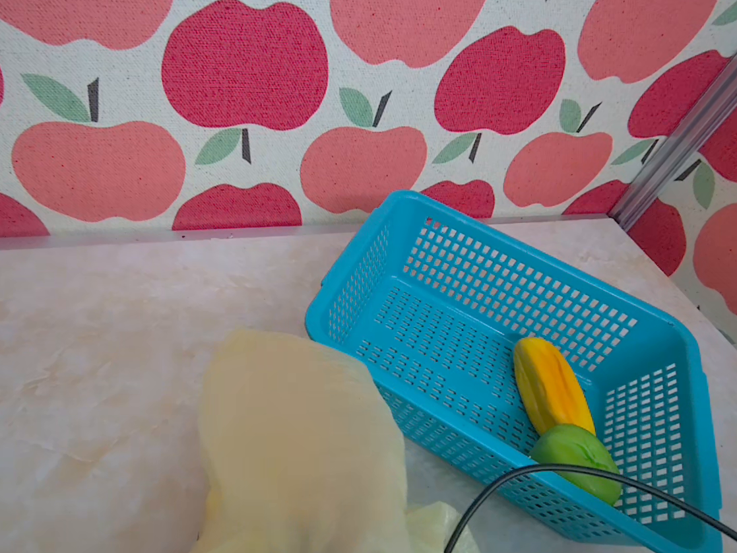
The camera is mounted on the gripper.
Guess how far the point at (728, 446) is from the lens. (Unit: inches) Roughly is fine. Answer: 23 in
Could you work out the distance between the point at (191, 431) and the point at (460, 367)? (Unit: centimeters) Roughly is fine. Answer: 31 cm
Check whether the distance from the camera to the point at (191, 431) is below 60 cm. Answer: Yep
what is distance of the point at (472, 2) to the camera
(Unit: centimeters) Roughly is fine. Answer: 54 cm
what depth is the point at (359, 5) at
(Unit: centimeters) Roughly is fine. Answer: 49 cm
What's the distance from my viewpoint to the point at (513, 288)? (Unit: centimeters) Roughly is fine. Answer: 57 cm
